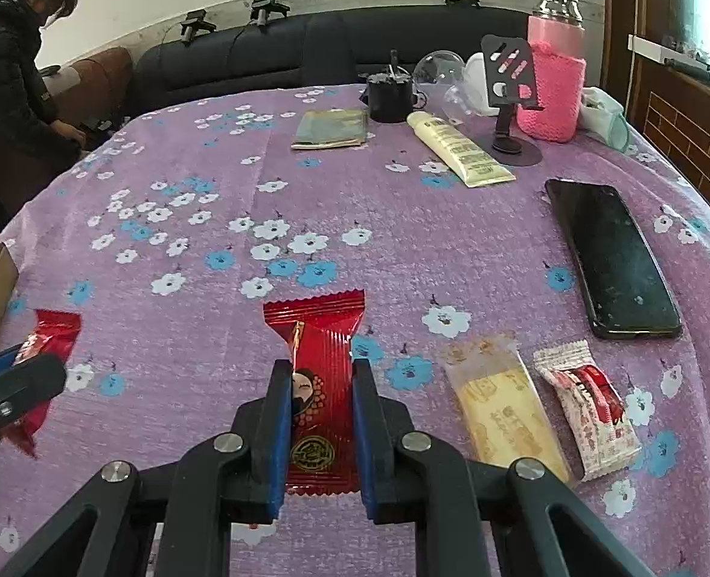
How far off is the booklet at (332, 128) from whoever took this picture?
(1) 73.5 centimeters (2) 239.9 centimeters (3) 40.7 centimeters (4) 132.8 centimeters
(3)
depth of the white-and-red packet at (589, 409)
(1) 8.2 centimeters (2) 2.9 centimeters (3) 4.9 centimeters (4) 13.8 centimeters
(4)
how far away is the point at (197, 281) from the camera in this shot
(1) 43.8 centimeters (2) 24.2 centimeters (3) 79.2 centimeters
(2)
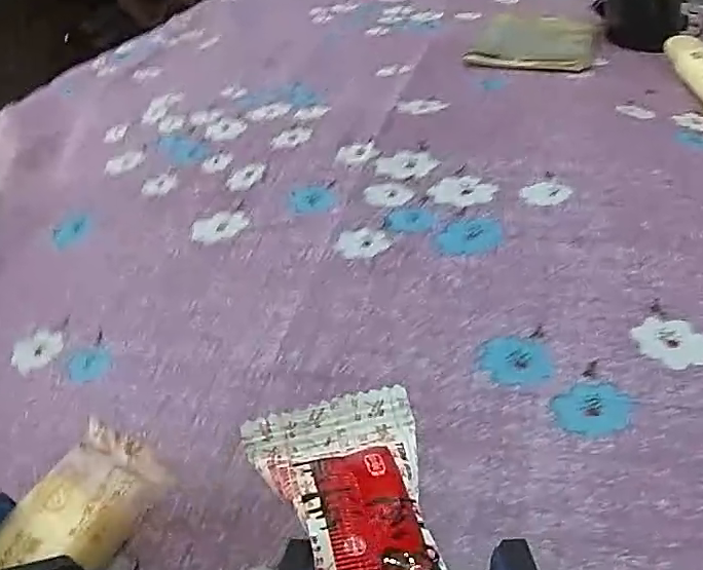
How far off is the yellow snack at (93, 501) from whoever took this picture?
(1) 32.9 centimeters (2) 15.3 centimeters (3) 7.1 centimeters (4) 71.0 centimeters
(2)
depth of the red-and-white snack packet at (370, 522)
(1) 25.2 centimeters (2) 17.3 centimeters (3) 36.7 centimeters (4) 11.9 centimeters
(4)
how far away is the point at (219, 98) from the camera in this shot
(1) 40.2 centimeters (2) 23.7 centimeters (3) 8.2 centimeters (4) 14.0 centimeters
(1)
